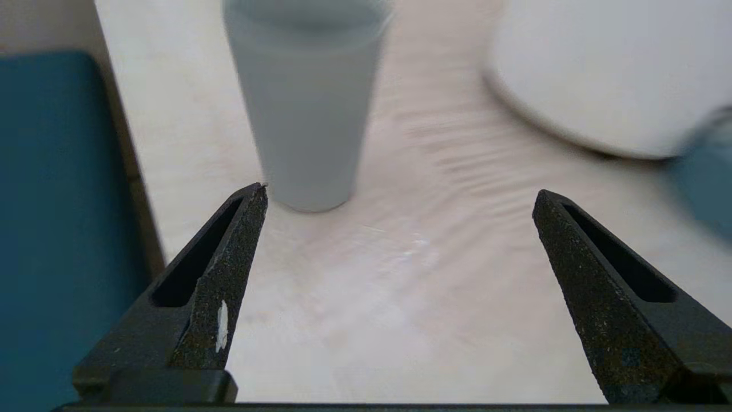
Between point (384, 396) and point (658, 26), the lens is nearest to point (384, 396).
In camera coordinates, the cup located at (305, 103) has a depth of 18.4 centimetres.
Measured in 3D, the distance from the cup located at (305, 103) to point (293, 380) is 13.5 centimetres.
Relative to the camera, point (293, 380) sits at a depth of 18.0 centimetres.
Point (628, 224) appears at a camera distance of 26.3 centimetres.
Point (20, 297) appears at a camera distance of 49.8 centimetres.
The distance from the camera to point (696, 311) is 7.6 centimetres.
